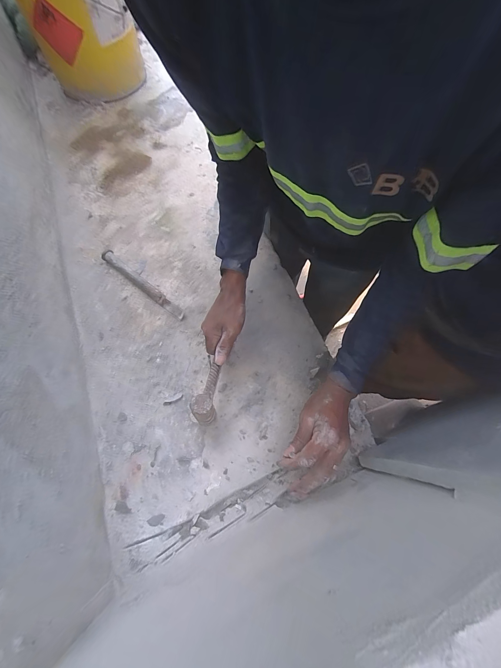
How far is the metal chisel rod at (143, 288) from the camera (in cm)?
59.4
